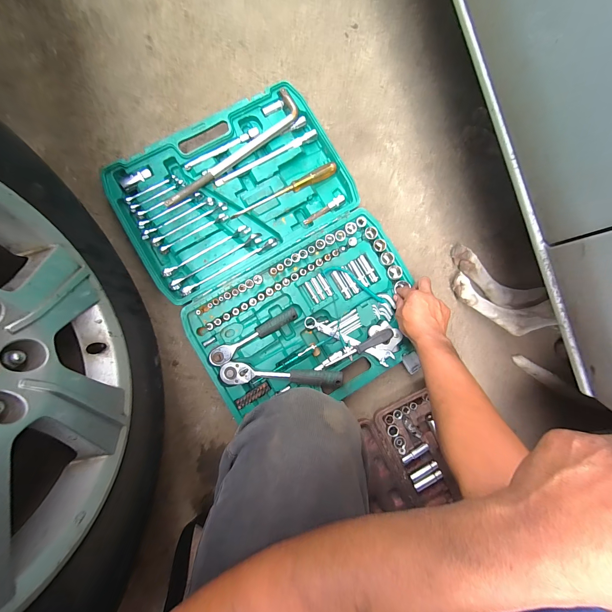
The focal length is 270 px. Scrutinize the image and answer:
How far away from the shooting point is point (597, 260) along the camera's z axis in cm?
29.0

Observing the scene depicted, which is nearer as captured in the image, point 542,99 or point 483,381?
point 542,99

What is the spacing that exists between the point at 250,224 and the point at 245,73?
1.209 feet

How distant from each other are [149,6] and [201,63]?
6.81 inches

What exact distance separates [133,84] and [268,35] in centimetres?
33.3

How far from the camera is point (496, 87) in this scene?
0.370 meters

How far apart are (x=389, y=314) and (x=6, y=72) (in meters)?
0.966

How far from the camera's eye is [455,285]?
1.954ft

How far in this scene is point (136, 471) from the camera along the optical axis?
0.394 metres

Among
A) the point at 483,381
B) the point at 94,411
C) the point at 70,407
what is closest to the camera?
the point at 70,407

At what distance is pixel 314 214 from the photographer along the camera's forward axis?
22.57 inches

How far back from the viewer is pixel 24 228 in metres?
0.358

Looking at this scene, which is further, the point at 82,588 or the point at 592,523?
the point at 82,588

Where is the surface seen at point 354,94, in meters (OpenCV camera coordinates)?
(0.116, -0.505, 0.640)

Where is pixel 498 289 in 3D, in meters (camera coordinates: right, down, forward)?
(0.426, -0.036, 0.593)

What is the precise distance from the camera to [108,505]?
13.31 inches

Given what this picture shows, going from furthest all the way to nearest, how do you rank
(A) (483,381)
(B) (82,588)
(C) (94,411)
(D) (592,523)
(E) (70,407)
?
(A) (483,381) > (C) (94,411) > (E) (70,407) > (B) (82,588) > (D) (592,523)

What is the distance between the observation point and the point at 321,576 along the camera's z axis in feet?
0.607

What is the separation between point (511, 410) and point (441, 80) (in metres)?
0.814

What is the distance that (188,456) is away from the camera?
1.820 feet

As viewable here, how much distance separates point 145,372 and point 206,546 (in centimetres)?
31.4

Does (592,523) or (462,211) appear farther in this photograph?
(462,211)

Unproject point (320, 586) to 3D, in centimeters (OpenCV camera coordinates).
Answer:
(1.0, 19.1, 18.2)
